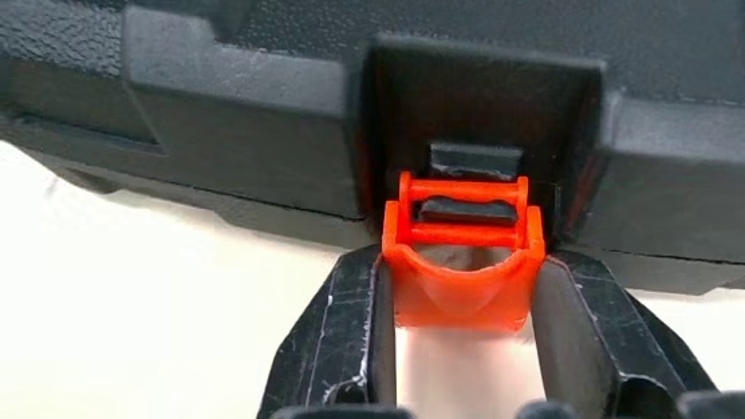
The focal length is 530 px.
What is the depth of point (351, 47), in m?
0.08
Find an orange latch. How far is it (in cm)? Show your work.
Position in the image: (438, 297)
Edges: (382, 248), (545, 255)
Span in pixels = √((545 - 382)² + (255 - 248)²) = 163 px
Real span ≈ 3.0 cm
Depth = focal length · real span / span in pixels = 530 · 3.0 / 163 = 9.8 cm
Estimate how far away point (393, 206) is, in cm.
9.8
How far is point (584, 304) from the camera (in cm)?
8.1
